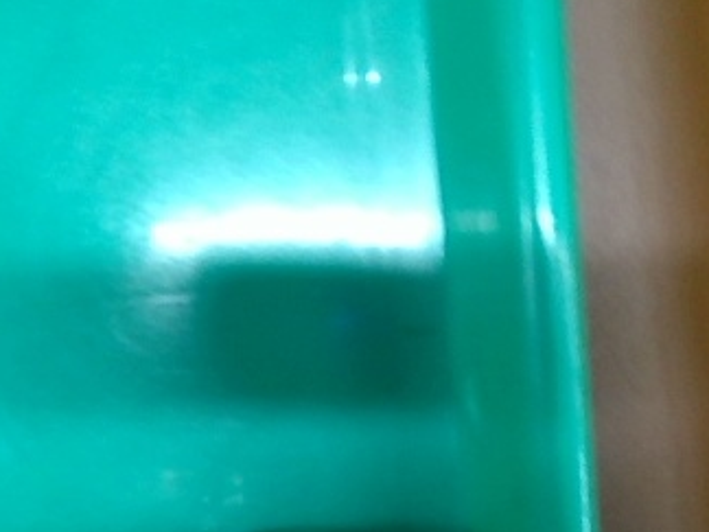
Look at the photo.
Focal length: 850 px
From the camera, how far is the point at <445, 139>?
Looks like 0.163 metres.
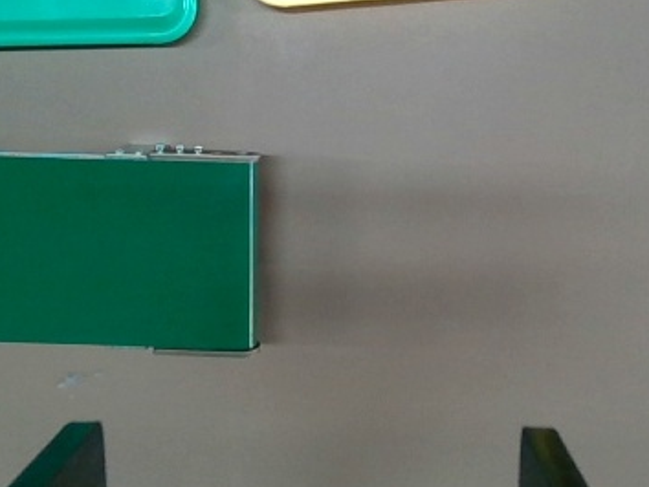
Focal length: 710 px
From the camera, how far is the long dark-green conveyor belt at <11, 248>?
Looks like 0.559 metres.
